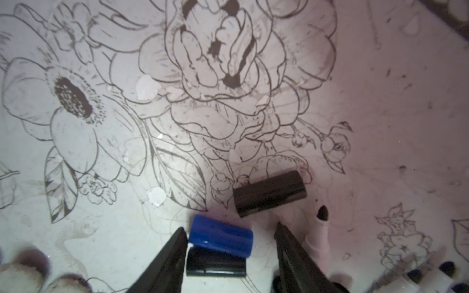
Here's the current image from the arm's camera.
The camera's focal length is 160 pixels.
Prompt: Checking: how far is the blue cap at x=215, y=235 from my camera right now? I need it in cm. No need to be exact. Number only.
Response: 9

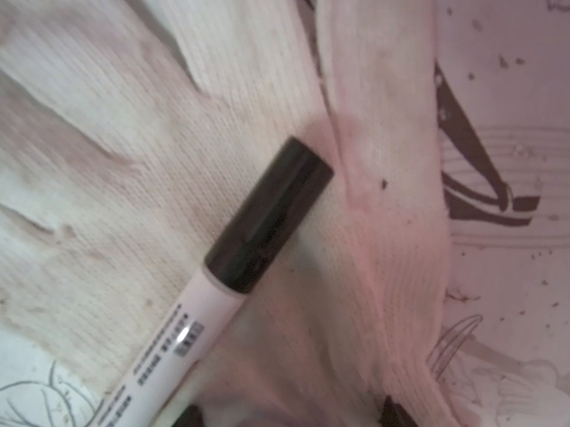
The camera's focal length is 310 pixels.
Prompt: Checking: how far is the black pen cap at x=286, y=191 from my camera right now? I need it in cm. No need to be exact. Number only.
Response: 7

